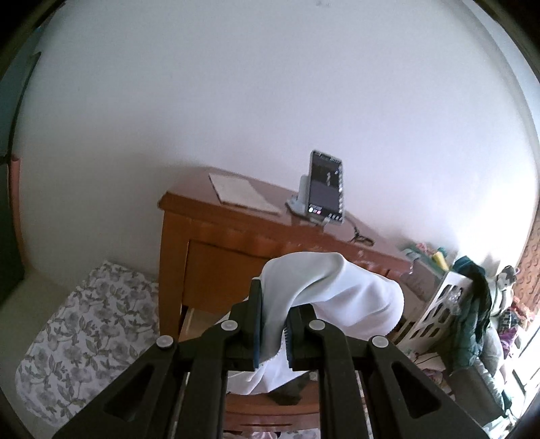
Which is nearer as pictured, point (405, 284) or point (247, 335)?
point (247, 335)

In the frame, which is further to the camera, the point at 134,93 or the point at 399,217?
the point at 399,217

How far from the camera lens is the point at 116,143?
558mm

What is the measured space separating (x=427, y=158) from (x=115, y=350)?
1.336 m

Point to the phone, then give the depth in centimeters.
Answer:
[326,187], 38.2 centimeters

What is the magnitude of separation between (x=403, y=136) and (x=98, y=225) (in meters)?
1.304

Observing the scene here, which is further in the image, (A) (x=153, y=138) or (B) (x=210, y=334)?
(A) (x=153, y=138)

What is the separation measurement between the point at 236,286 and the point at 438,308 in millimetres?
911

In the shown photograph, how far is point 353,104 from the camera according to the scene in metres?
0.583

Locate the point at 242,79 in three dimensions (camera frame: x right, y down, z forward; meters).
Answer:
(-0.085, -0.493, 0.534)

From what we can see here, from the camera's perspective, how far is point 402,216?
0.752 metres

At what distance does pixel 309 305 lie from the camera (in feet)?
0.316

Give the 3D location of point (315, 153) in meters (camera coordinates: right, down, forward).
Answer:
(0.099, -0.168, 0.412)

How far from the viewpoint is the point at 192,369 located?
0.053 m

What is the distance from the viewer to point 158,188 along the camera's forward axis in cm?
64.0

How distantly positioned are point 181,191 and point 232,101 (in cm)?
44.8

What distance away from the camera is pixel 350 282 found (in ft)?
0.353

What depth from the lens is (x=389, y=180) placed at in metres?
0.692
